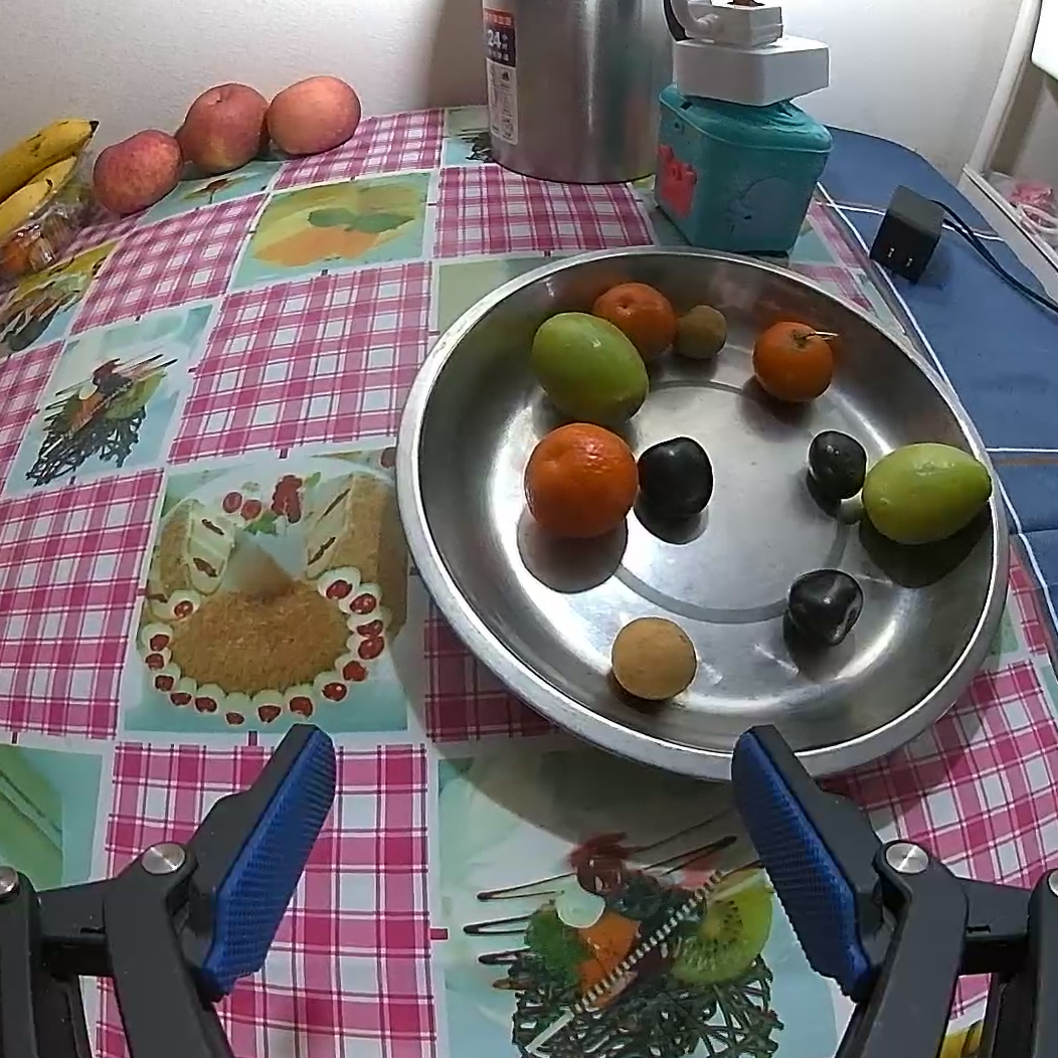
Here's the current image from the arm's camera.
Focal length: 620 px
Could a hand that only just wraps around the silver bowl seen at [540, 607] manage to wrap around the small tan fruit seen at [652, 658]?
yes
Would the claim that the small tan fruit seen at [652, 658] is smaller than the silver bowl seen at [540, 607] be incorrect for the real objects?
no
